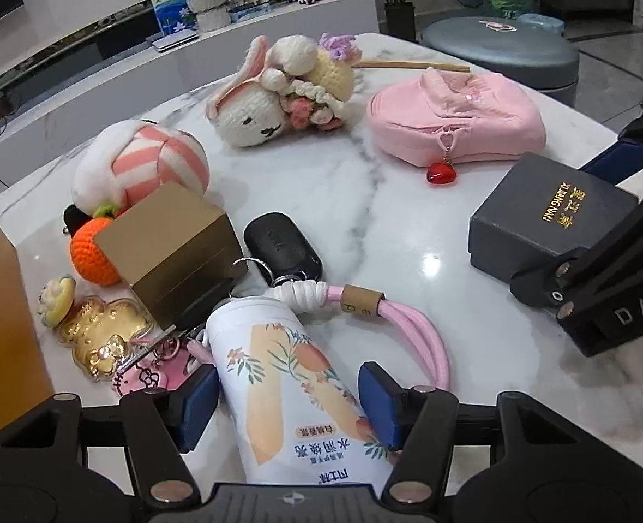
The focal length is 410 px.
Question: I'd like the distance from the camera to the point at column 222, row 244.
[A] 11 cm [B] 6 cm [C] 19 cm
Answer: [C] 19 cm

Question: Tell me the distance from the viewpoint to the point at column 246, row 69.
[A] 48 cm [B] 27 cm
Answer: [B] 27 cm

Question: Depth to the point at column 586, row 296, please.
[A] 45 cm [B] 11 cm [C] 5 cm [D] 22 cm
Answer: [B] 11 cm

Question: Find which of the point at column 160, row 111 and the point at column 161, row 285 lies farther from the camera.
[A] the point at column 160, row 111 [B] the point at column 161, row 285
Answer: [A] the point at column 160, row 111

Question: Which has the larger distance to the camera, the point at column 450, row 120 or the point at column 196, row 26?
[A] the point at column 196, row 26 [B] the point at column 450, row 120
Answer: [A] the point at column 196, row 26

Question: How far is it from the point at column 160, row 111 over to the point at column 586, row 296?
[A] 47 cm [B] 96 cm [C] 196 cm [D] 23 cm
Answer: [A] 47 cm

